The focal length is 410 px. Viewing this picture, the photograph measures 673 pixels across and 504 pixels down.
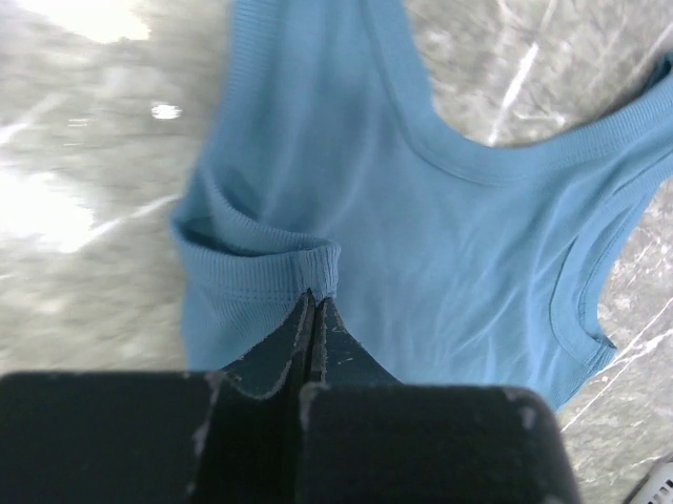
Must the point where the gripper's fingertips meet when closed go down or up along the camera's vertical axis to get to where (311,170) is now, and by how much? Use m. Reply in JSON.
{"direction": "up", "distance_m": 0.055}

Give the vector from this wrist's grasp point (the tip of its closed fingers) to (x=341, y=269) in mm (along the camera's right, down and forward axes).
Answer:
(9, -10, 55)

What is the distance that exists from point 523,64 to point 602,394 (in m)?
0.295

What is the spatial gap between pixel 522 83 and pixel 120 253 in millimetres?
203

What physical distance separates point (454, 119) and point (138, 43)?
0.453 feet

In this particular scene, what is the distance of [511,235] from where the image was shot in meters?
0.235

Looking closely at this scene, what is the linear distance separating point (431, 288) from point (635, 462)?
0.388m

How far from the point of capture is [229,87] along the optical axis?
0.156 meters

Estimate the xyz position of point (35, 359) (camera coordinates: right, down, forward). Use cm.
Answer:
(-12.6, 4.4, 17.1)

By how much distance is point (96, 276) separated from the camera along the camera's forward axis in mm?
167

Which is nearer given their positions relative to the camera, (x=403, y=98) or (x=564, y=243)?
(x=403, y=98)

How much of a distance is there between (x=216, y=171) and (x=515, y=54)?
151 mm

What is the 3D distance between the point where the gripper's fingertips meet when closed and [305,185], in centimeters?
5.9

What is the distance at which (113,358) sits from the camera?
7.20 inches

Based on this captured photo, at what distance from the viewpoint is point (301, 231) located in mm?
188

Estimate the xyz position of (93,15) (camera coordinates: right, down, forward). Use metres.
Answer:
(-0.080, -0.079, 0.135)

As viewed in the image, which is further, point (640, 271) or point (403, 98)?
point (640, 271)

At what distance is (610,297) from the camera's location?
0.982 ft

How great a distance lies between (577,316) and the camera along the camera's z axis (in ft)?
0.937

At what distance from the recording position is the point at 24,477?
0.095ft

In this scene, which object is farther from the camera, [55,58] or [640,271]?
[640,271]

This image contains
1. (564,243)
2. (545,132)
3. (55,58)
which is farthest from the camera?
(564,243)

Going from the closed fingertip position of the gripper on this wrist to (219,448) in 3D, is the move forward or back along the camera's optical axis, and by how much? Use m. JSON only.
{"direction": "back", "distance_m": 0.112}

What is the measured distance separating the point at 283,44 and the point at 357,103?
0.039 meters

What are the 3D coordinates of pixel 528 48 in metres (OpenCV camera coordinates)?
(0.093, -0.100, 0.197)

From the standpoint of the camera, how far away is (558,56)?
0.204m

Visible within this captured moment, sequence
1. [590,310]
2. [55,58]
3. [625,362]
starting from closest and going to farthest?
1. [55,58]
2. [590,310]
3. [625,362]
